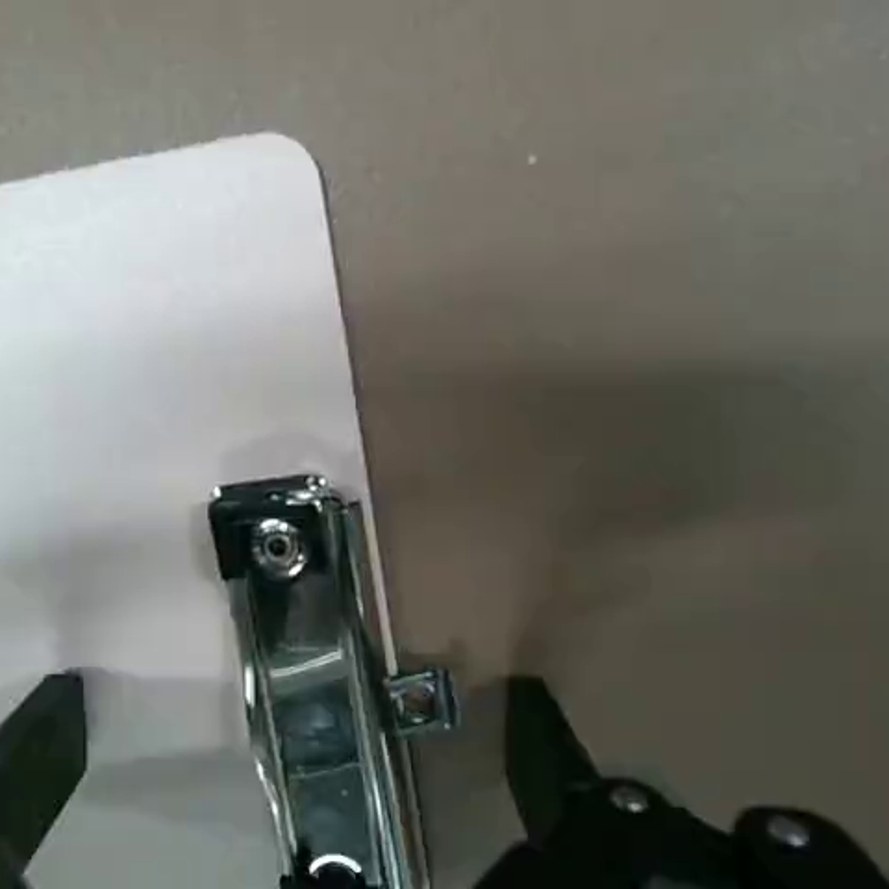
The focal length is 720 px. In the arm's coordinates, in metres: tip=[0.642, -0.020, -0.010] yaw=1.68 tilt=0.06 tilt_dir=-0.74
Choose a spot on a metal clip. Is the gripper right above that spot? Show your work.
Metal clip: at (317, 684)
Going straight down, the gripper lands at: (300, 687)
Gap right in the picture ≈ 0.006 m
Gap up in the picture ≈ 0.012 m
Picture right, in the arm's axes = (cos(yaw), sin(yaw)) = (cos(1.68), sin(1.68)) = (-0.109, 0.994)
Picture up, in the arm's axes = (-sin(yaw), cos(yaw)) = (-0.994, -0.109)
Move = gap right × picture right + gap up × picture up = 0.006 × (-0.109, 0.994) + 0.012 × (-0.994, -0.109) = (-0.013, 0.005) m
Target = tip + move = (0.642, -0.020) + (-0.013, 0.005) = (0.629, -0.015) m
Distance to move = √((-0.013)² + 0.005²) = 0.014 m
Lined up (within 0.02 m)? 0.014 < 0.02, so yes
